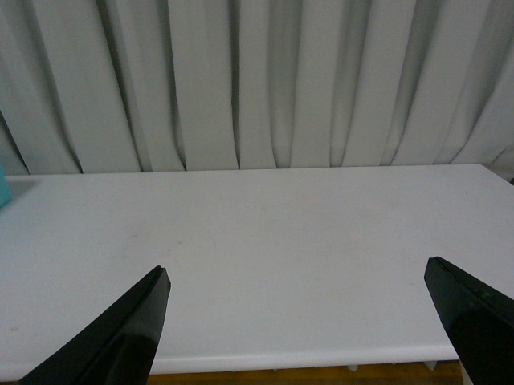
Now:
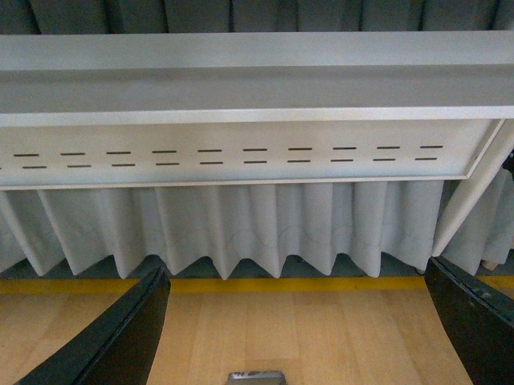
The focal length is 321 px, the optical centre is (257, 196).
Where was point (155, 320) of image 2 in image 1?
on the gripper
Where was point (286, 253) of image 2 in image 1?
hidden
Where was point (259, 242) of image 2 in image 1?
hidden
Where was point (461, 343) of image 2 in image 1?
on the gripper
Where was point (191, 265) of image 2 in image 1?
hidden
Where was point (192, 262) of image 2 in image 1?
hidden
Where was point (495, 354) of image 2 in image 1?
on the gripper
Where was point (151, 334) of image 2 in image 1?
on the gripper
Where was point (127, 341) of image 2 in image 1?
on the gripper
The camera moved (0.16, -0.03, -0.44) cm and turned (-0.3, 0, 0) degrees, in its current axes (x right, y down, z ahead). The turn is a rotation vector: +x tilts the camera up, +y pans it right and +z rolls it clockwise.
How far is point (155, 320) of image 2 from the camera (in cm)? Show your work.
Same point in image 1: it moves with the camera, so can't triangulate
Depth ≈ 8.9 cm
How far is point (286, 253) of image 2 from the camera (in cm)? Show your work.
Same point in image 1: hidden, so can't triangulate
Depth ≈ 80.7 cm
